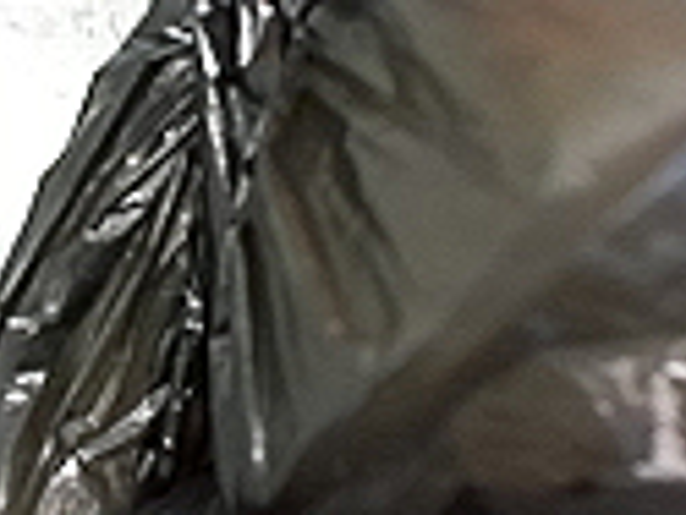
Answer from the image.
lens-to-point (41, 479) distance: 11.9 cm
camera-to-point (205, 331) distance: 13.1 cm
depth at point (150, 304): 13.3 cm
Euclidean point (150, 304)–point (117, 462): 4.1 cm
point (161, 457) depth estimate: 12.4 cm
point (117, 462) z-depth: 12.3 cm
